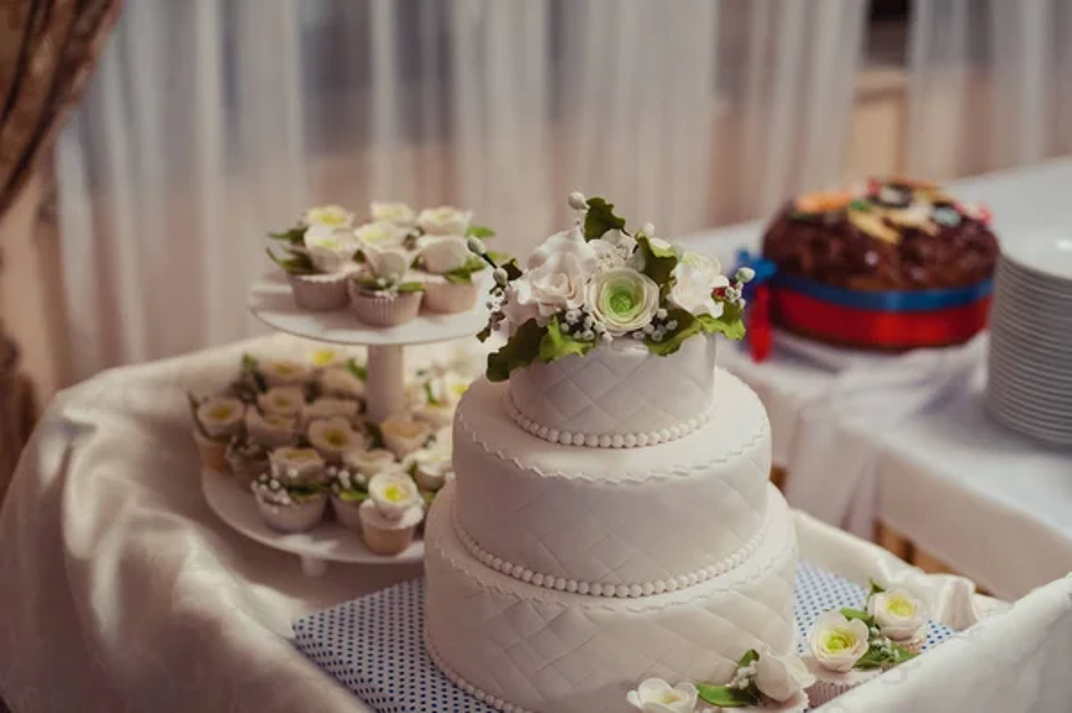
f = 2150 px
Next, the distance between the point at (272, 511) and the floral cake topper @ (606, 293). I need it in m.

Roughly 0.409 m.

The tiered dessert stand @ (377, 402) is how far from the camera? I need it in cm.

Depth: 190.3 cm.

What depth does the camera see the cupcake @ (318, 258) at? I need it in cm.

The depth is 182.4 cm.

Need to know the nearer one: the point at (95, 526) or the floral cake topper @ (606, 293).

Going with the floral cake topper @ (606, 293).

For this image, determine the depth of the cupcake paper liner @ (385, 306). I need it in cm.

Maybe 179.1 cm.

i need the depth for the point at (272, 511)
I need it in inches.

70.9 in.

